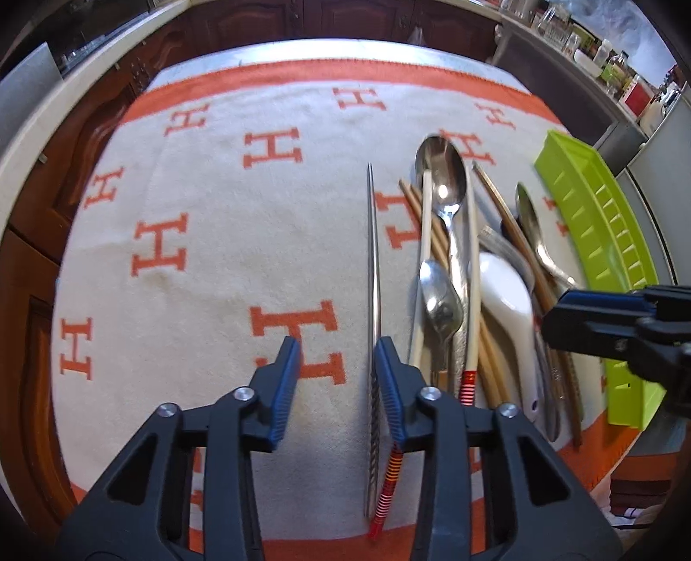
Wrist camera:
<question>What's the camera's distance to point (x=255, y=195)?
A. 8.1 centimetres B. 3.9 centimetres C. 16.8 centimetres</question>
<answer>C</answer>
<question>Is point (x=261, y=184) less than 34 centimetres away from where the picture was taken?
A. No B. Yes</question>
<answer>B</answer>
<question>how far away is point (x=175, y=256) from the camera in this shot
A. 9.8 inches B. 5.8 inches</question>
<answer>B</answer>
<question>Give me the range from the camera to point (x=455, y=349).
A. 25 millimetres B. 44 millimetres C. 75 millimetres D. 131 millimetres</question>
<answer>D</answer>
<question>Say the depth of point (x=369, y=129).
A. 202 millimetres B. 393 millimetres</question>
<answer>A</answer>
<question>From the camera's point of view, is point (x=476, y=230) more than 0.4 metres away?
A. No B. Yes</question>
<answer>A</answer>
